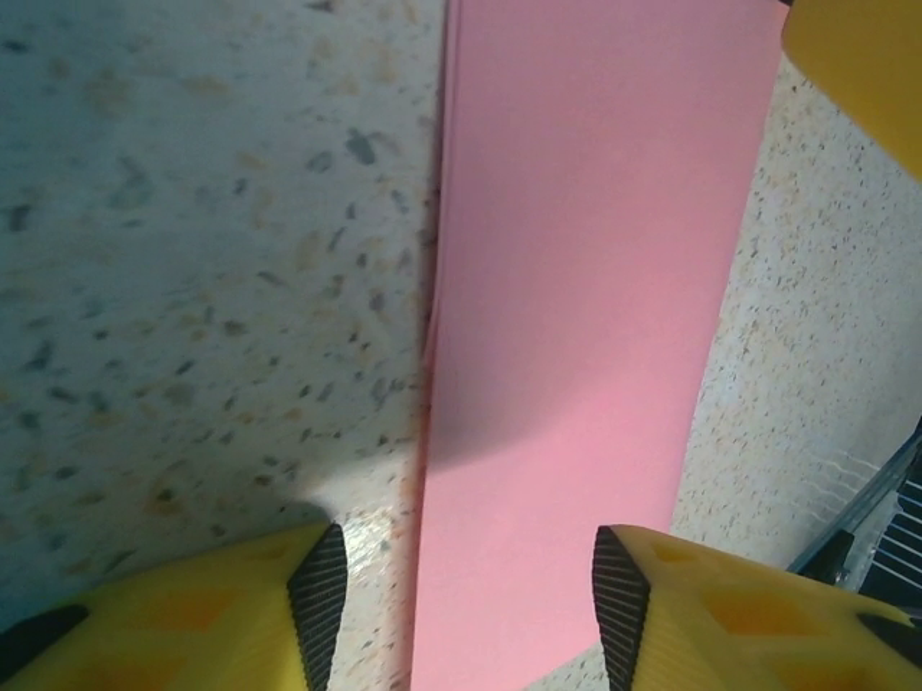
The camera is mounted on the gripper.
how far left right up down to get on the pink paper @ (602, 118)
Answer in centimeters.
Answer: 2.3cm right and 6.4cm up, roughly.
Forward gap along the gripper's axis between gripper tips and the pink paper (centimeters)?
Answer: 3.9cm forward.
